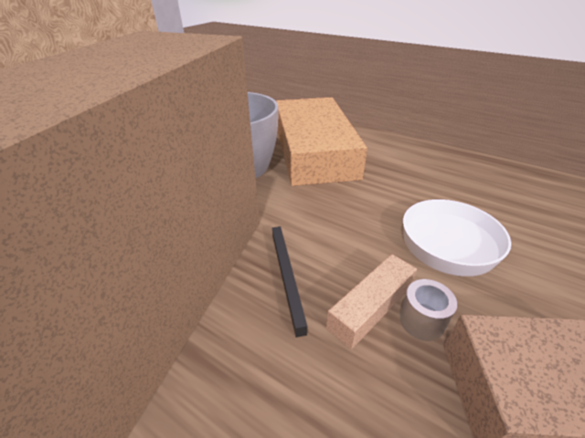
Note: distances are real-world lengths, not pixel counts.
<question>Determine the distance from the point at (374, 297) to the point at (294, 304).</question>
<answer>~5.5 centimetres</answer>
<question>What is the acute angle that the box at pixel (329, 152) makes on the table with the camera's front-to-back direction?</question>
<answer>~8°</answer>
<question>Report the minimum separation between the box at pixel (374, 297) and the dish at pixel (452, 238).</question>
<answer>~2.7 centimetres</answer>
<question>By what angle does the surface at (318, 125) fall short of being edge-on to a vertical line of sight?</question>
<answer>~90°</answer>
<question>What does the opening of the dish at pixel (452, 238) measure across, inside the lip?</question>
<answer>~8.3 centimetres</answer>
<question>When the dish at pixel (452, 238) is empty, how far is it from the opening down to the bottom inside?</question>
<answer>~1.3 centimetres</answer>
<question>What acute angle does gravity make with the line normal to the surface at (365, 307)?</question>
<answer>~0°</answer>
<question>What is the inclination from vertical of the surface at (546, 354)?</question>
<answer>~90°</answer>
